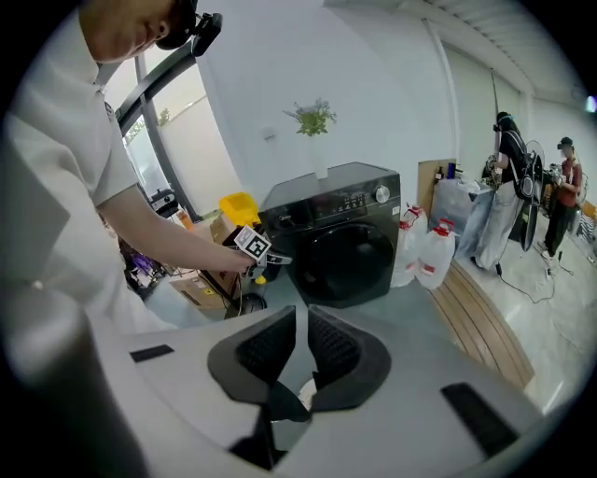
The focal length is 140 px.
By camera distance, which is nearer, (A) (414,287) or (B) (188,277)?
(A) (414,287)

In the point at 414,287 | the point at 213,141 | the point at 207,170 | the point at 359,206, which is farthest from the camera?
the point at 207,170

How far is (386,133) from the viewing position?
93.9cm

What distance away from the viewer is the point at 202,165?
4.029ft

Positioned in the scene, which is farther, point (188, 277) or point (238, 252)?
point (188, 277)

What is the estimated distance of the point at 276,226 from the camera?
563 mm

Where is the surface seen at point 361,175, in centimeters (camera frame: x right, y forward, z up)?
(25.1, 54.6, 27.0)

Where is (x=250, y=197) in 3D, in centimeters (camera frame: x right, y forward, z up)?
(-42.0, 109.2, 33.6)

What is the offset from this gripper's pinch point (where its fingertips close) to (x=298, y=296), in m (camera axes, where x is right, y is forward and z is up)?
(-0.027, 1.043, -0.436)

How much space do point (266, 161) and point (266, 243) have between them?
92.5cm

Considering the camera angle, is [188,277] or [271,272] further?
[271,272]

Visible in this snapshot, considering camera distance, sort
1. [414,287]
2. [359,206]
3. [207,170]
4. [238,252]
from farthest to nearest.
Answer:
1. [207,170]
2. [414,287]
3. [359,206]
4. [238,252]

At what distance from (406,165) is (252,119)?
140.7cm

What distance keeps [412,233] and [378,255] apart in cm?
34.1

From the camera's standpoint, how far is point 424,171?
3.597ft

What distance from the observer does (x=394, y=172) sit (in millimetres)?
474

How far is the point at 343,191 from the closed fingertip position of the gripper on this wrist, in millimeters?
464

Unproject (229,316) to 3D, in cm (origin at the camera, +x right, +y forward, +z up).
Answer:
(-64.1, 107.1, -68.7)

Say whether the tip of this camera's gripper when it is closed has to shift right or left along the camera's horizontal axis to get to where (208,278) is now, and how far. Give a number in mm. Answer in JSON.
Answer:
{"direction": "left", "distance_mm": 634}

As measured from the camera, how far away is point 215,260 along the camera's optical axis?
1.219 ft

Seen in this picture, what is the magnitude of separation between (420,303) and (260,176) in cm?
155.6

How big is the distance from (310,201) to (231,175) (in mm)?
1212

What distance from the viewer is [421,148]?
3.241 feet

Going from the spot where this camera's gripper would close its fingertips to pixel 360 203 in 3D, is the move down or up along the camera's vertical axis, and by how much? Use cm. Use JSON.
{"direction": "up", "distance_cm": 18.4}

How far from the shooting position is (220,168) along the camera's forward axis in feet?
4.121

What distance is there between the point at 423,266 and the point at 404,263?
0.261m

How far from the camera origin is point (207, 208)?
4.893 ft
